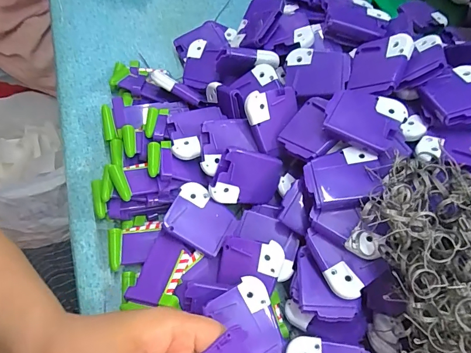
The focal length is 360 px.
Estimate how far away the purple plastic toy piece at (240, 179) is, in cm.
33.2
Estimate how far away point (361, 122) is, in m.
0.301
